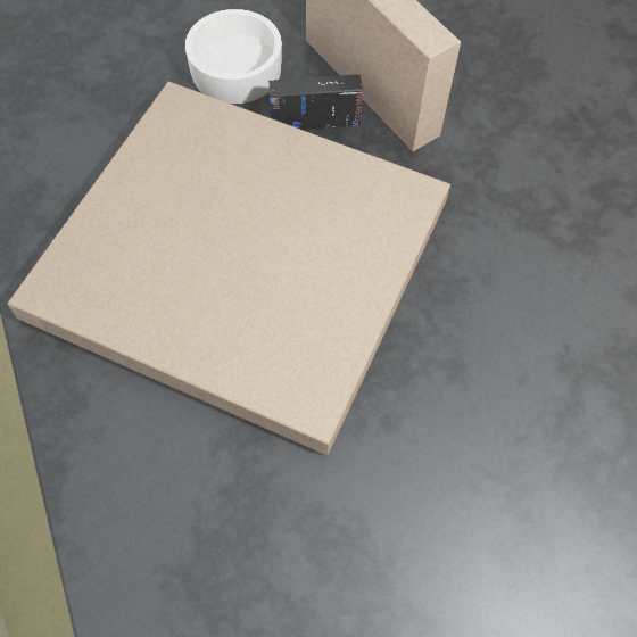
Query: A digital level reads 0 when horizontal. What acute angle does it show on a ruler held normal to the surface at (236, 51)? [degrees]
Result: Roughly 90°
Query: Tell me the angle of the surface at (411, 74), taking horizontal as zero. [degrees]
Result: Roughly 90°
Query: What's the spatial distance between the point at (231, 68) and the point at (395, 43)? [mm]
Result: Roughly 136 mm
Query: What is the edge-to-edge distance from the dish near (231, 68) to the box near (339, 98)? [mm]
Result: Roughly 17 mm
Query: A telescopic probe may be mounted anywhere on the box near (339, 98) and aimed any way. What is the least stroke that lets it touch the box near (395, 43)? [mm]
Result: Roughly 8 mm
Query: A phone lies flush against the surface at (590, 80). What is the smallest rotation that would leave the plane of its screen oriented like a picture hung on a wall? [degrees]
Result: Roughly 90°
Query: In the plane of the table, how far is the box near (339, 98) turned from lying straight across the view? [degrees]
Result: Roughly 6°
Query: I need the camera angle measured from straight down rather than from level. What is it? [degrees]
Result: Roughly 28°
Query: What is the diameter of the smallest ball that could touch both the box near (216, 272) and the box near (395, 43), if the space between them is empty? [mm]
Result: Roughly 30 mm
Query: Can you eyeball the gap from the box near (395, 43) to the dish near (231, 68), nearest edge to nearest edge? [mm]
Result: Roughly 25 mm
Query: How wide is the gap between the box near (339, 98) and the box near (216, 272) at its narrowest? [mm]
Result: Roughly 5 mm
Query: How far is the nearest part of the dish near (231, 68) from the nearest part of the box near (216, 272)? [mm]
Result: Roughly 13 mm
